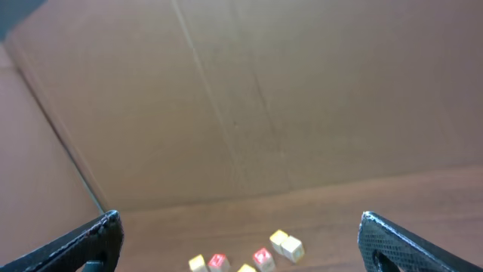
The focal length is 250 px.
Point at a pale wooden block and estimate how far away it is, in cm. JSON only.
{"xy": [294, 251], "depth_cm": 46.7}
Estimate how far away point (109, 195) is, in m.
1.002
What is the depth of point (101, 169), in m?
0.958
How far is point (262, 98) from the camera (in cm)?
64.3
